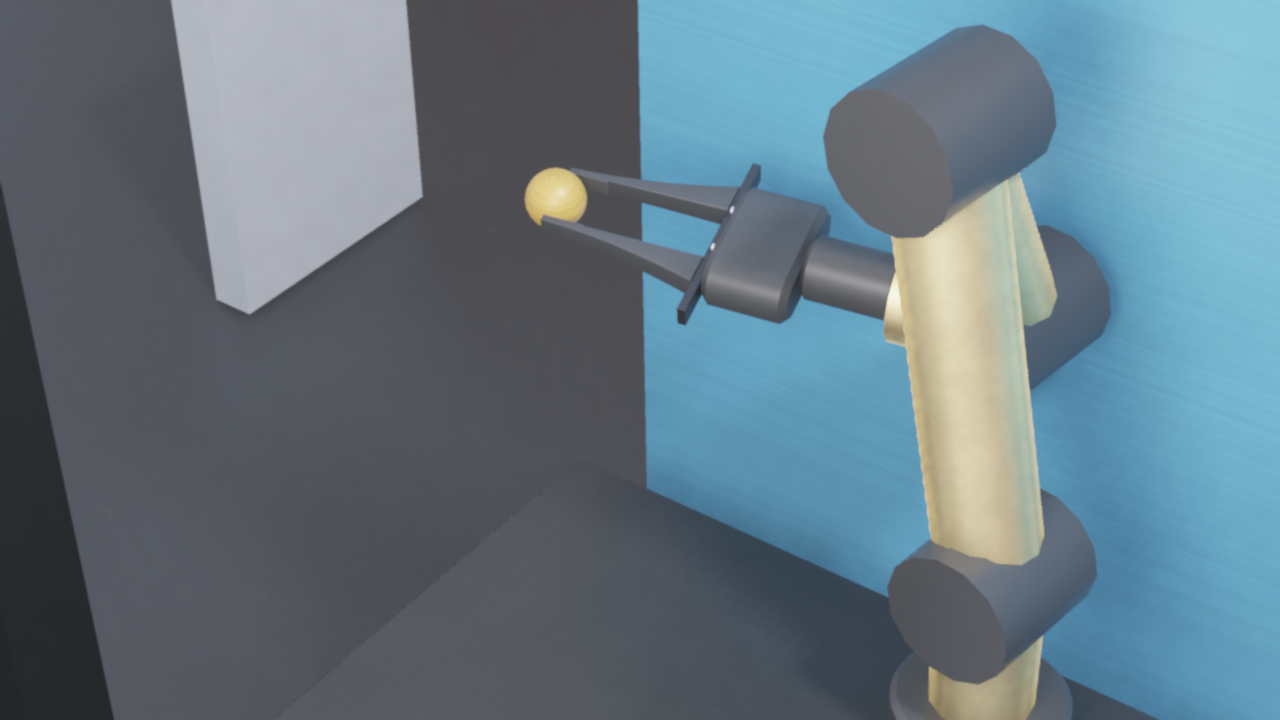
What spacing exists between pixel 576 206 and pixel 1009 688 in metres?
0.41

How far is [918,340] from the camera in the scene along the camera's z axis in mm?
1272

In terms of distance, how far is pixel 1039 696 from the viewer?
1.42 m

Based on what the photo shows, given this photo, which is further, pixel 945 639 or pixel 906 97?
pixel 945 639

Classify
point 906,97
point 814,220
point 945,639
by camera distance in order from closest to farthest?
point 906,97, point 945,639, point 814,220

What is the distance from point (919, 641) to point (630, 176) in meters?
2.29

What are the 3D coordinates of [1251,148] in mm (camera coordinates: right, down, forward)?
(351, -121, 1324)

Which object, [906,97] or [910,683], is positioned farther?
[910,683]

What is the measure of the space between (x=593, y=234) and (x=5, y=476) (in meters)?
0.94

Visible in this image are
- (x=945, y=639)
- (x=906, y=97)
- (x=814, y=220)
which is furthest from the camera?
(x=814, y=220)

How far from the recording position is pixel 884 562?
168.4 centimetres

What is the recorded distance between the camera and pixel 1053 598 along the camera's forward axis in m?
1.34

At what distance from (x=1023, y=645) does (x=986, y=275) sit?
234mm

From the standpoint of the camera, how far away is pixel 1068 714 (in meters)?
1.41

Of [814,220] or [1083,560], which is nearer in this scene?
[1083,560]

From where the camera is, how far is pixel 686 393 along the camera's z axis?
1.72 m

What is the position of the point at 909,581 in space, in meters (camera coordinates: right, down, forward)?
(0.157, 0.129, 1.350)

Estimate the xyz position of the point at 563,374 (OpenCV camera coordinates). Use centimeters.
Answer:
(-10.6, 2.0, 319.6)

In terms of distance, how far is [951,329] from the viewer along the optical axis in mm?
1256

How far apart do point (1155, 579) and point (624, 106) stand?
235.0cm

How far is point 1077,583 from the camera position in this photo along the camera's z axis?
1359 mm

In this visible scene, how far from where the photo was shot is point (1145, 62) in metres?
1.34

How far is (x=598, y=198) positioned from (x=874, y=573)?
1.92 meters
